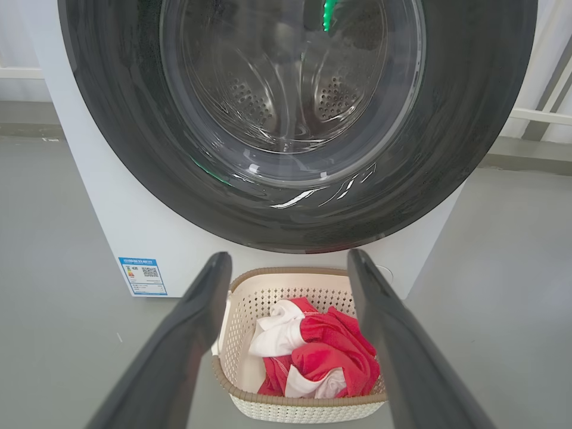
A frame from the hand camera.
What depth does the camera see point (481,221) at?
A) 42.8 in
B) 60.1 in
A

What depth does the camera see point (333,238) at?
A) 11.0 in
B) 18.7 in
B

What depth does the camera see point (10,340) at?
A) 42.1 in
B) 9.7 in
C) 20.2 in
C

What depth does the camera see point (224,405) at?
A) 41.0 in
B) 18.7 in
B

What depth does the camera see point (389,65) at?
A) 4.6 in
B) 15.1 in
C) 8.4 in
B

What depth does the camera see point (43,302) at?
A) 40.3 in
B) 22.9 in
B

